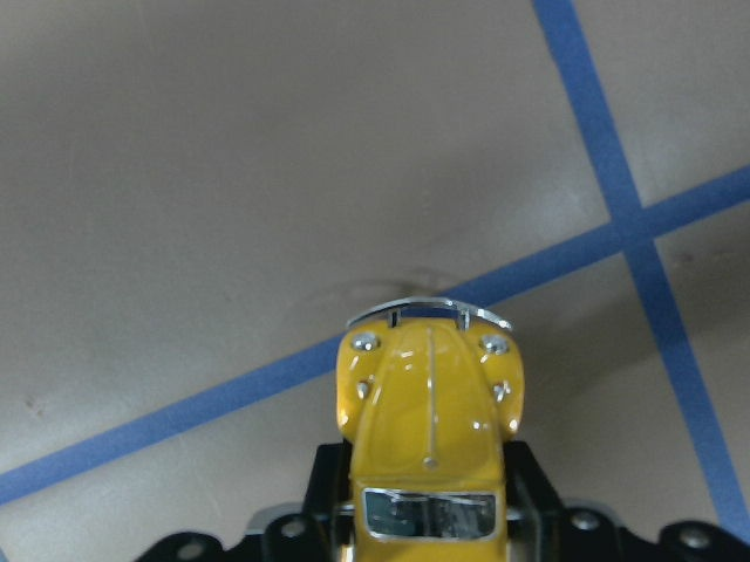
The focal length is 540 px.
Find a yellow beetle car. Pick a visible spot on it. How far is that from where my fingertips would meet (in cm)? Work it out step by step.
Where the fingertips would meet: at (420, 477), depth ≈ 16.0 cm
Yellow beetle car: at (430, 383), depth ≈ 13.6 cm
Forward = object depth - fingertip depth = 13.6 - 16.0 = -2.4 cm
Right of the fingertips ≈ 0.1 cm
Down from the fingertips ≈ -3.3 cm
Distance = √(forward² + right² + down²) = √((-2.4)² + 0.1² + (-3.3)²) = 4.1 cm
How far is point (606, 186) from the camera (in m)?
0.171
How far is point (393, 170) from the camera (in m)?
0.171
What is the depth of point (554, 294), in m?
0.176
